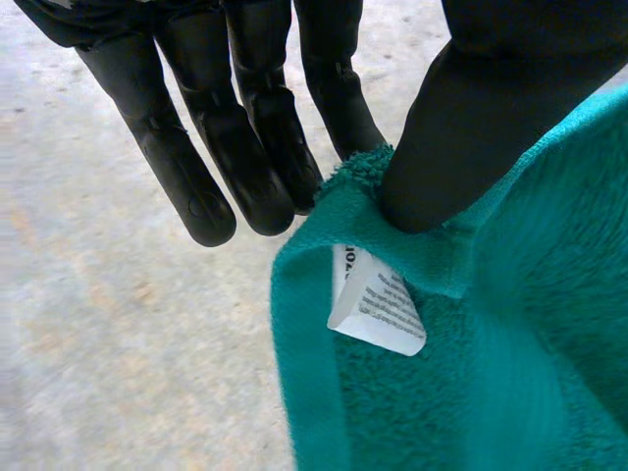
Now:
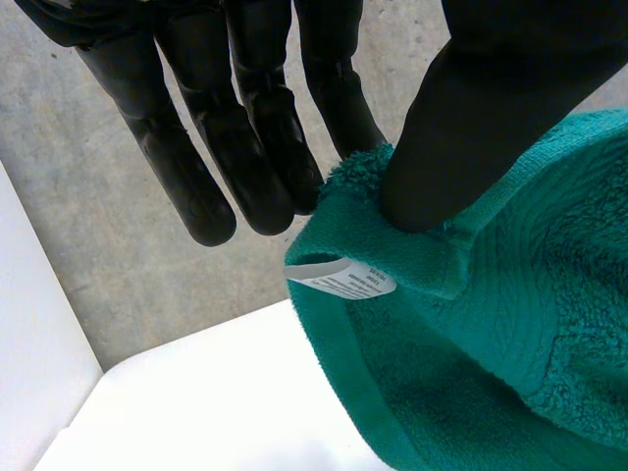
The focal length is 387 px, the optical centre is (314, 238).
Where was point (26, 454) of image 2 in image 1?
out of view
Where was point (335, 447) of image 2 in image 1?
out of view
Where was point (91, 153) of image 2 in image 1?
[35, 418]
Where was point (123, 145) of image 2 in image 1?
[71, 399]
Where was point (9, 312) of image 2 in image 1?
out of view
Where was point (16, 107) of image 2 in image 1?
out of view
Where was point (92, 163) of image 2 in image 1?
[37, 429]
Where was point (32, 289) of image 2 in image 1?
out of view
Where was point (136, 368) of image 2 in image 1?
out of view
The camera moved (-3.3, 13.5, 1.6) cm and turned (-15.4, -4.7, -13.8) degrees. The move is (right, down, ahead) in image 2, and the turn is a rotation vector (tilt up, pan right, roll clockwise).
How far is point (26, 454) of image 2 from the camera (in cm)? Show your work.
In image 1: out of view, so can't triangulate
Estimated depth ≈ 42.3 cm
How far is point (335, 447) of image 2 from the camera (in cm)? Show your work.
In image 1: out of view, so can't triangulate
Estimated depth ≈ 32.4 cm
